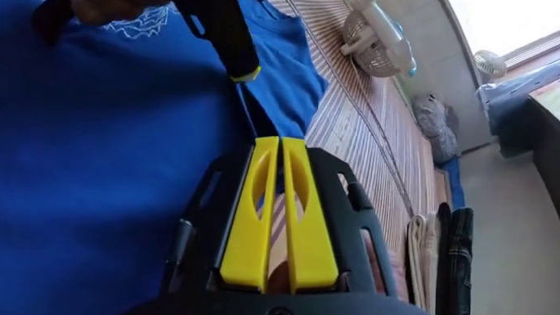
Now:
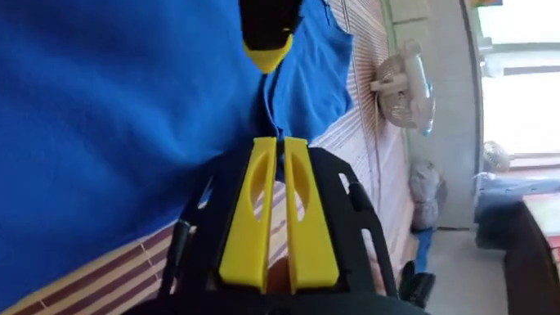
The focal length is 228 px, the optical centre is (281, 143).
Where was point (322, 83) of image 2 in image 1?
[290, 79]
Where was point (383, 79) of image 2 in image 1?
[351, 39]
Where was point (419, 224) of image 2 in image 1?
[442, 157]
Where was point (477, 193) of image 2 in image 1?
[485, 107]
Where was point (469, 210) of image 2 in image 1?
[484, 126]
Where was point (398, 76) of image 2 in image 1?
[364, 30]
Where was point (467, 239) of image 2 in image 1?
[492, 153]
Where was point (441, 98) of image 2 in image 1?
[416, 28]
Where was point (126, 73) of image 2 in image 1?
[103, 175]
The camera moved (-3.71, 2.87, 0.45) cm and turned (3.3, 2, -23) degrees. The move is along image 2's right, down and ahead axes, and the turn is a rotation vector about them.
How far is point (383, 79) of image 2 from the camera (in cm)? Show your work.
Same point in image 1: (351, 39)
Lens distortion: too large to triangulate
Depth by eye ≈ 82.3 cm
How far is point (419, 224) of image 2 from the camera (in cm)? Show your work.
Same point in image 1: (442, 157)
Lens distortion: too large to triangulate
Depth by eye ≈ 160.2 cm
